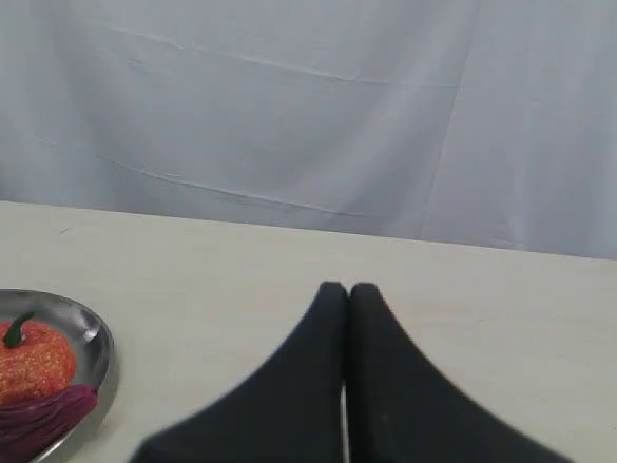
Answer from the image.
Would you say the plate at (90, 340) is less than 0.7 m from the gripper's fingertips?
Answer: Yes
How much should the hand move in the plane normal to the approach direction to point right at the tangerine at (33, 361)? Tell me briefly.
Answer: Shift 0.21 m left and 0.16 m down.
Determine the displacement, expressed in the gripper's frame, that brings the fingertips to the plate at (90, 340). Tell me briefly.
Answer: Move 0.21 m left, 0.20 m down and 0.27 m forward.
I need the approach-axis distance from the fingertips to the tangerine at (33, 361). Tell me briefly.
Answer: 0.20 m ahead.
